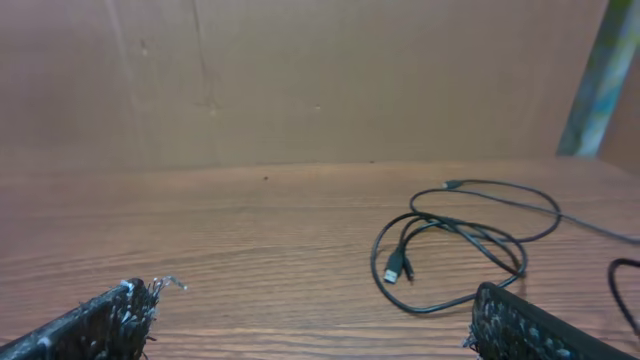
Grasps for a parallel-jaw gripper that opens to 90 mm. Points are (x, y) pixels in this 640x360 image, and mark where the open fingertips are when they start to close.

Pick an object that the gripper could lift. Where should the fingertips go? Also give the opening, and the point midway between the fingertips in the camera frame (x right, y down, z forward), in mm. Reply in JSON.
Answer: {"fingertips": [[382, 260], [415, 264]], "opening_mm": 37, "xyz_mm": [94, 97, 375]}

